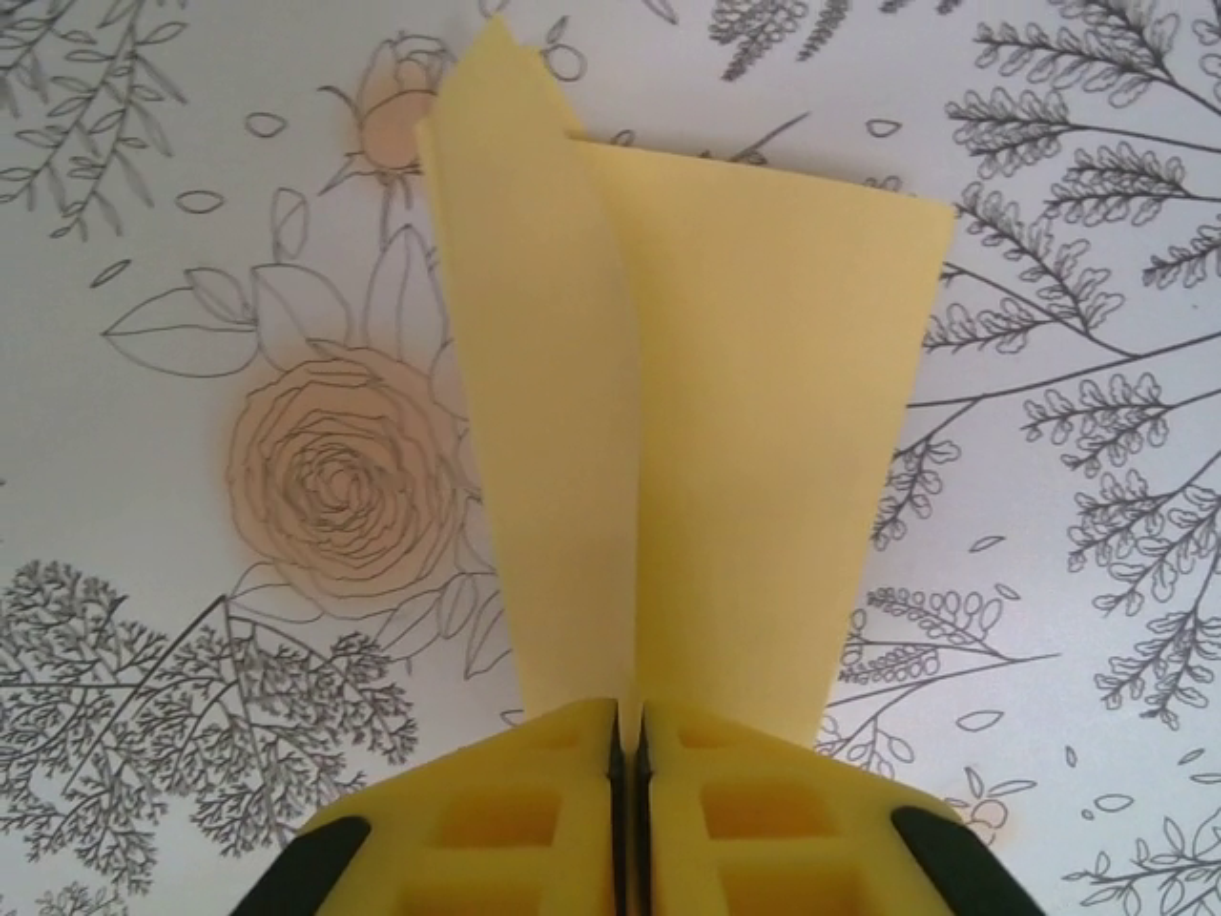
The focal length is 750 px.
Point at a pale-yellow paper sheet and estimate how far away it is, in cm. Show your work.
Position in the image: (731, 310)
Opposite edges: (459, 353), (887, 467)
Apparent size = √((887 - 459)² + (467 - 353)²) = 443 px
Actual size ≈ 6.5 cm
Depth = focal length · actual size / apparent size = 750 · 6.5 / 443 = 11.0 cm
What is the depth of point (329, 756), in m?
0.12
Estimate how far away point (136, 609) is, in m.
0.12
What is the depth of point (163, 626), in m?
0.12
